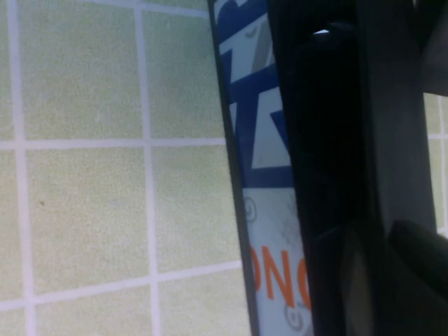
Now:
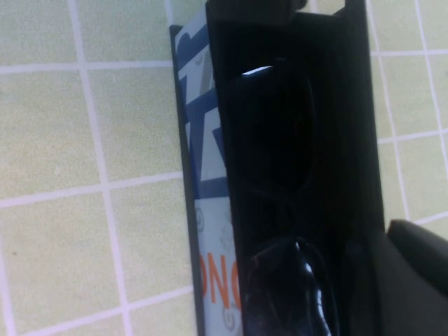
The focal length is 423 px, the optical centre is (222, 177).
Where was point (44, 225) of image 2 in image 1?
[78, 176]
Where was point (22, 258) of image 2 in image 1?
[50, 209]
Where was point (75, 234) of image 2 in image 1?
[110, 190]
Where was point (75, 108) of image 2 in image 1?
[124, 50]
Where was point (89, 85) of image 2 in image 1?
[141, 27]
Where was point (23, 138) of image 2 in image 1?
[65, 74]
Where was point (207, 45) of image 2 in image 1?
moved
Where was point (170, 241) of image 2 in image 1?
[207, 213]
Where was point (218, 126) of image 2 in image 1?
moved
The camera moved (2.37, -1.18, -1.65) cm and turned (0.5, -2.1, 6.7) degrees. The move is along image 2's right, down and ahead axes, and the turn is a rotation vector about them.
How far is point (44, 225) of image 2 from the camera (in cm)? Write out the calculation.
Same point in image 1: (78, 176)
Lens distortion: small
With the camera's turn undone = (78, 176) rotated by (-0.5, 2.1, -6.7) degrees = (96, 195)
Disparity in x = 96 - 44 = 52 px
Pixels from centre = 96 - 222 = -126 px
Depth = (focal length * move right - pixels from centre * move ahead) / disparity = (423 * 2.37 - (-126) * (-1.65)) / 52 = (1002.51 - 207.9) / 52 = 794.61 / 52 = 15.3 cm
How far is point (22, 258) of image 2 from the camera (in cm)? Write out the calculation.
Same point in image 1: (50, 209)
Lens distortion: small
With the camera's turn undone = (50, 209) rotated by (-0.5, 2.1, -6.7) degrees = (73, 231)
Disparity in x = 73 - 22 = 51 px
Pixels from centre = 73 - 222 = -149 px
Depth = (focal length * move right - pixels from centre * move ahead) / disparity = (423 * 2.37 - (-149) * (-1.65)) / 51 = (1002.51 - 245.85) / 51 = 756.66 / 51 = 14.8 cm
